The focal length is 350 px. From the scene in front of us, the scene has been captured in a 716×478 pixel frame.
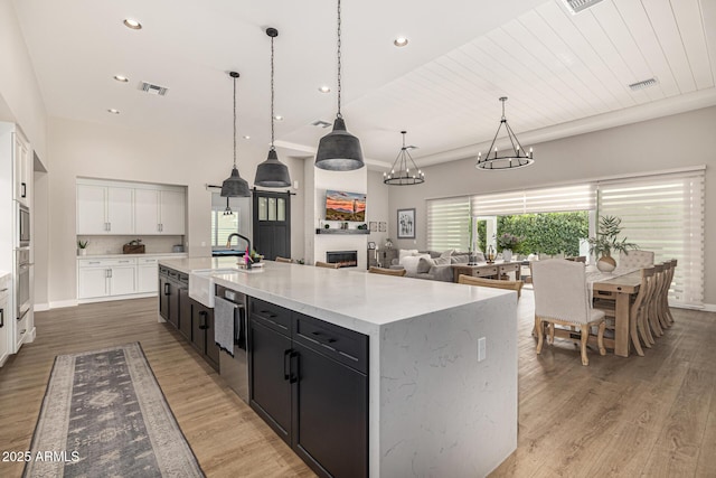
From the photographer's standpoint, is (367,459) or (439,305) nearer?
(367,459)

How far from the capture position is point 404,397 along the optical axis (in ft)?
4.52

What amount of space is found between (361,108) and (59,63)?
396 cm

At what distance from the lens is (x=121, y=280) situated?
21.4ft

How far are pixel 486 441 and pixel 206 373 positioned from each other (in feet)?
7.82

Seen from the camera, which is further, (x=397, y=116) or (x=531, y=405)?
(x=397, y=116)

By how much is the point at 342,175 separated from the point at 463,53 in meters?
5.30

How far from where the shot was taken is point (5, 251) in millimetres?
3281

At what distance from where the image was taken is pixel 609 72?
452 centimetres

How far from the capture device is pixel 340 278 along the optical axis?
273cm

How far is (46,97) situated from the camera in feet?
16.6

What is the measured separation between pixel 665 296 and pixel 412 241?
6.32 metres

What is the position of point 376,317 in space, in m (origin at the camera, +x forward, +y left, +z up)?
(1.40, -0.07, -0.32)

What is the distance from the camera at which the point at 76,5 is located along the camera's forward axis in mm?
3006

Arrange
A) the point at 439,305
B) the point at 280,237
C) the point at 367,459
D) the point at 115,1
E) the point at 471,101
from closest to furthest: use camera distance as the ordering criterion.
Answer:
the point at 367,459 < the point at 439,305 < the point at 115,1 < the point at 471,101 < the point at 280,237

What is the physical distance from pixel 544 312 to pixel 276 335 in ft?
9.49

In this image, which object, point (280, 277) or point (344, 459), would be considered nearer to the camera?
point (344, 459)

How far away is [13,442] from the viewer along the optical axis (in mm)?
2043

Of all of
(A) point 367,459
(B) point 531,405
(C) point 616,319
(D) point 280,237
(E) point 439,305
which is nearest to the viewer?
(A) point 367,459

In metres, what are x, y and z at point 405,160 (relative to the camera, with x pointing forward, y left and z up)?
(9.55, -1.31, 2.15)

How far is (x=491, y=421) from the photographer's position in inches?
70.8

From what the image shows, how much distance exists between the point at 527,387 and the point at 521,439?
2.59ft

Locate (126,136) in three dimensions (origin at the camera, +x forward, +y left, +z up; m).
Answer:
(6.55, 4.35, 1.94)
